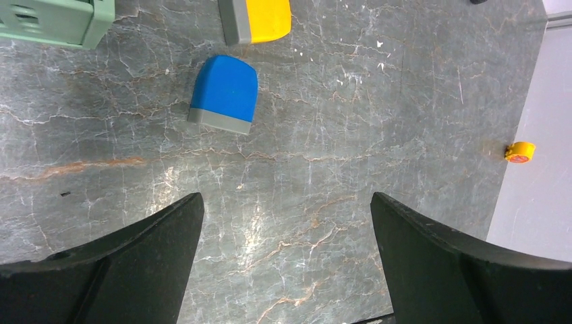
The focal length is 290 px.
1. If you swept your gaze across the photo from one side edge to the other, which edge, right or left, should you start from to reach the mint-green tray at (66, 23) as late as possible?
Right.
2. If the next step is backing off from the blue eraser, which way, right or left in the camera image, should the gripper head?
Right.
